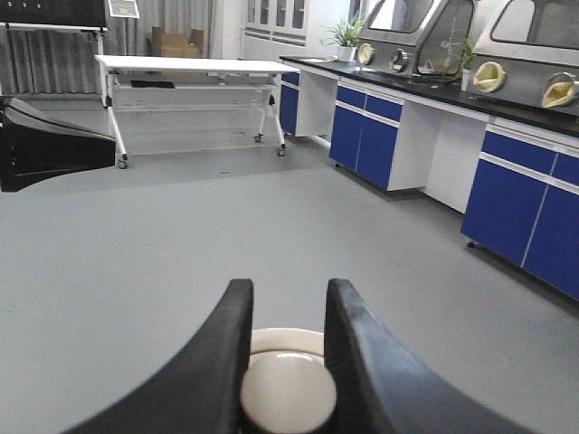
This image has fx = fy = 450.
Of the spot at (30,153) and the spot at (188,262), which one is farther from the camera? the spot at (188,262)
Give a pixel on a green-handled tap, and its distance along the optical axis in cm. green-handled tap not found
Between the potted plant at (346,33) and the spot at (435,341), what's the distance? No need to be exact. 307 cm
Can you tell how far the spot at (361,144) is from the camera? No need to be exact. 320 cm
